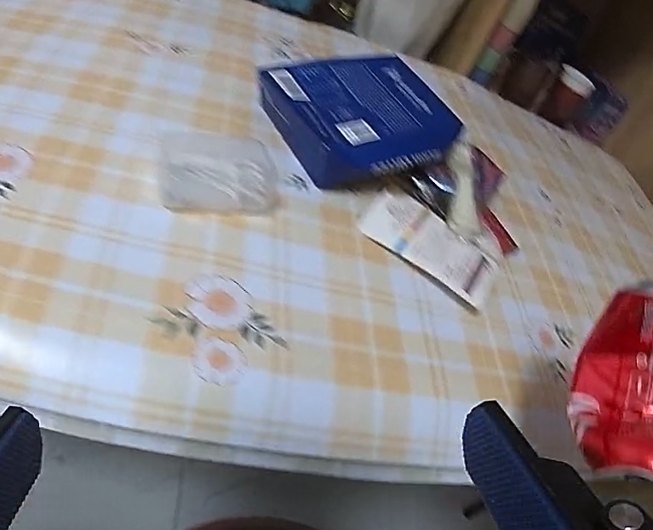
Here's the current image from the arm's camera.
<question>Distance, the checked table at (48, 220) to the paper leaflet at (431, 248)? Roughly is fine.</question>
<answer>Best guess: 0.27 m.</answer>
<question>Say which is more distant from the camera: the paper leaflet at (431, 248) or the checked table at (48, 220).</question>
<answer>The paper leaflet, it's more distant.</answer>
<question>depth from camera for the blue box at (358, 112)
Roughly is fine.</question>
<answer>I'd estimate 0.42 m.</answer>
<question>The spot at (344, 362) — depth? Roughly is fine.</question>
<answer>Depth: 0.30 m.</answer>
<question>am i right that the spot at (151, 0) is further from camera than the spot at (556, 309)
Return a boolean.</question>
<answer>True</answer>
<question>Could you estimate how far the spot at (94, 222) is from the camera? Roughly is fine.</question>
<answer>Its depth is about 0.29 m.</answer>
